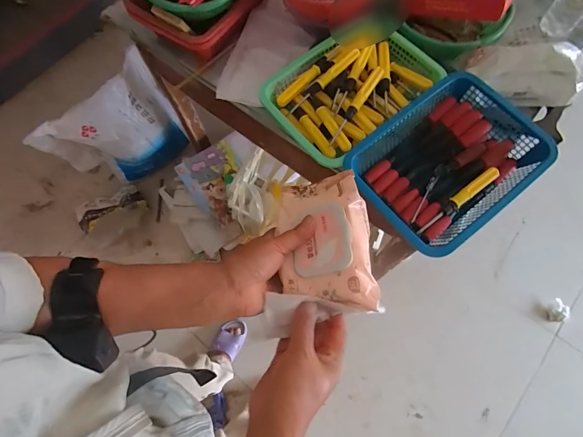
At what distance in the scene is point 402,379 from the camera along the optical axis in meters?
1.185

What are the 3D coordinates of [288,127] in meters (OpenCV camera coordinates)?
(-0.006, -0.158, 0.593)

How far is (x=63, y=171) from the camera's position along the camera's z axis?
1.574 m

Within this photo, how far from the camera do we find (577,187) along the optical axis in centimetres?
131.0

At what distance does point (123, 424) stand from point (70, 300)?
0.390 feet

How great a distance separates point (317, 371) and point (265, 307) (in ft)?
0.253

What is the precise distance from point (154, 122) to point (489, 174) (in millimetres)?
1088

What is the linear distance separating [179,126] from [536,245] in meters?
1.499

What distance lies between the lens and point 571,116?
1247 mm

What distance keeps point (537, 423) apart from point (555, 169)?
93.9 cm

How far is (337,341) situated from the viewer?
1.148 feet

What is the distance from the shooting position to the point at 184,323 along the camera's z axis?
0.315 meters

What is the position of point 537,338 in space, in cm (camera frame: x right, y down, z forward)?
(88.6, 43.2, 122.6)

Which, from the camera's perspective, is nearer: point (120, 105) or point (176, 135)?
point (120, 105)

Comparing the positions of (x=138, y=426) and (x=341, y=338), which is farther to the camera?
(x=341, y=338)

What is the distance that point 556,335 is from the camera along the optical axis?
1.259 metres

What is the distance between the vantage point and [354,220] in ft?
1.207

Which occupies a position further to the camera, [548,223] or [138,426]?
[548,223]

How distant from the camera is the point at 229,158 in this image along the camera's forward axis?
1231 millimetres

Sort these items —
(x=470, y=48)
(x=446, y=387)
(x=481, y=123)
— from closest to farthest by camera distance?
(x=481, y=123) < (x=470, y=48) < (x=446, y=387)

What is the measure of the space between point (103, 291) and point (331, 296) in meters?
0.210

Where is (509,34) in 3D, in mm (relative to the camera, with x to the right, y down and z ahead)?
(461, -389, 720)

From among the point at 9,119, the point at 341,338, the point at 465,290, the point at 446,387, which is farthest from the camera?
the point at 9,119
